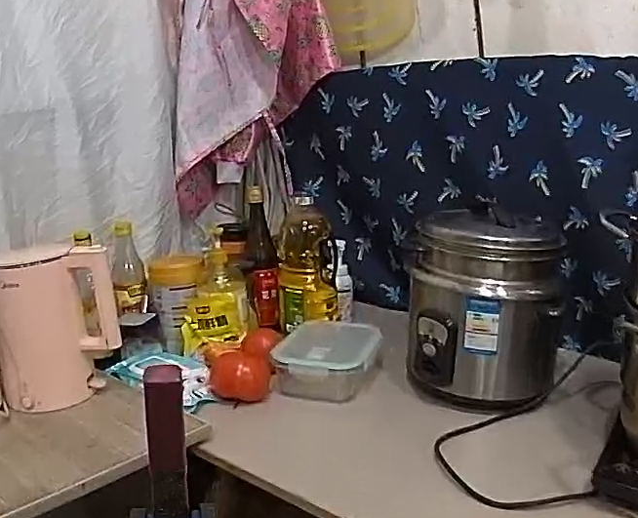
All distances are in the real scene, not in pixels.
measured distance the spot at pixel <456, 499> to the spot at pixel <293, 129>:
93.2 cm
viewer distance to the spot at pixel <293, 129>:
136.1 cm
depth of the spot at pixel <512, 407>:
85.7 cm
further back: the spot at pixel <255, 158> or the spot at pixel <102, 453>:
the spot at pixel <255, 158>
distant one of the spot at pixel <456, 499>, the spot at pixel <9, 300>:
the spot at pixel <9, 300>
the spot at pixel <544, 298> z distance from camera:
81.7 cm
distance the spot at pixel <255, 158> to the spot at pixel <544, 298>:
70.2 cm
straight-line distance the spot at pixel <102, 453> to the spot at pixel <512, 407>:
58.8 cm
